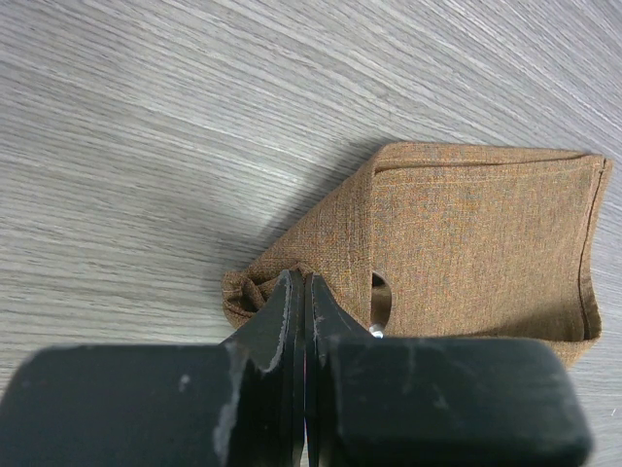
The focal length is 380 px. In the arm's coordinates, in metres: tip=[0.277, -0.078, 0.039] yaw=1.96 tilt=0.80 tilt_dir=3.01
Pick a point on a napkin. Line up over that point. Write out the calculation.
Napkin: at (476, 234)
Going straight down, the gripper lands at: (283, 269)
Offset right in the picture ~ 0.130 m
Offset up in the picture ~ 0.002 m
Picture right, in the arm's axes = (cos(yaw), sin(yaw)) = (cos(1.96), sin(1.96)) = (-0.379, 0.925)
Picture up, in the arm's axes = (-sin(yaw), cos(yaw)) = (-0.925, -0.379)
Move = offset right * picture right + offset up * picture up = 0.130 * (-0.379, 0.925) + 0.002 * (-0.925, -0.379) = (-0.051, 0.119) m
New position = tip + move = (0.277, -0.078) + (-0.051, 0.119) = (0.226, 0.041) m
Length of the move = sqrt((-0.051)**2 + 0.119**2) = 0.129 m
Lined up to begin with (within 0.02 m)? 0.129 >= 0.02, so no
